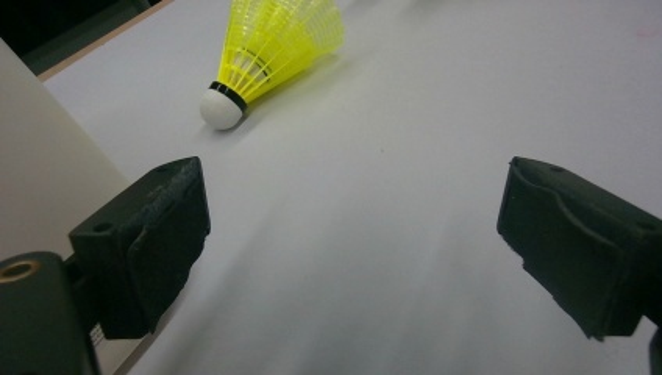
> How distant is the surface at (617,275) from the shuttlecock at (269,47), in centimetres?
20.7 cm
> Distance between the surface at (333,228) and the surface at (544,35) please
(in centimetres)
20.0 cm
> Now find how far the surface at (152,208) is from the surface at (608,182). (in centimetres)
17.1 cm
